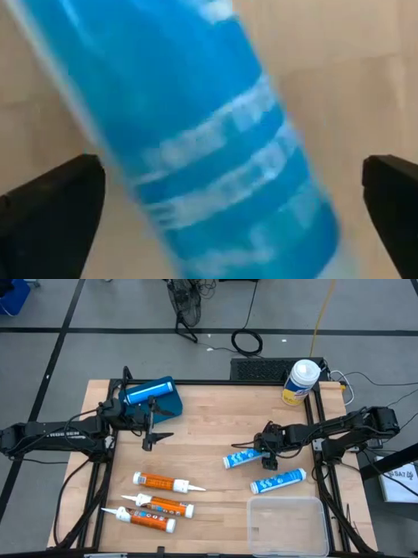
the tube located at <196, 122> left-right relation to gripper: left
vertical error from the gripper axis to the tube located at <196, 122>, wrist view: up by 0.022 meters
